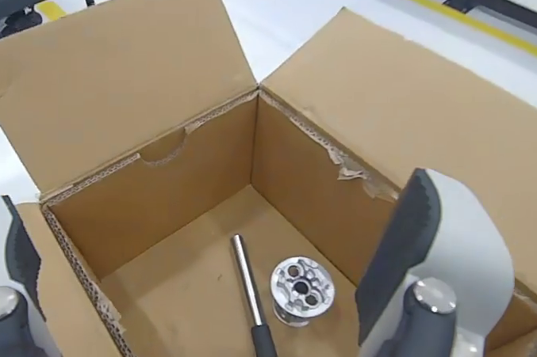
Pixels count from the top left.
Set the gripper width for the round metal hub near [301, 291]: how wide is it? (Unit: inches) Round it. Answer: 2 in
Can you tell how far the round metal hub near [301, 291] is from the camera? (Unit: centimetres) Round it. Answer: 35 cm
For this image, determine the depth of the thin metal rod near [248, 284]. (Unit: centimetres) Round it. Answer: 40 cm
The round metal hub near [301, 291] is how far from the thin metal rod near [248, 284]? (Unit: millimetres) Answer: 63 mm
